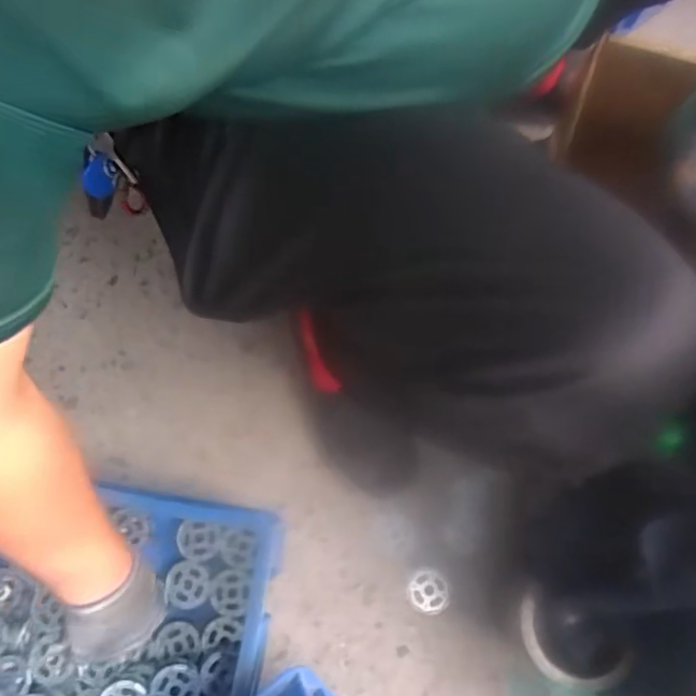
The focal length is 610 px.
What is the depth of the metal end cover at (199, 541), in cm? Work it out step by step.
Edges: (176, 539), (222, 539)
True span ≈ 5.4 cm
Apparent span = 222 − 176 = 46 px
Depth = focal length × true span / apparent span = 610 × 5.4 / 46 = 71.6 cm
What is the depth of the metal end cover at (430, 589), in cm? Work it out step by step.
Edges: (428, 568), (428, 615)
True span ≈ 5.5 cm
Apparent span = 615 − 568 = 47 px
Depth = focal length × true span / apparent span = 610 × 5.5 / 47 = 71.4 cm
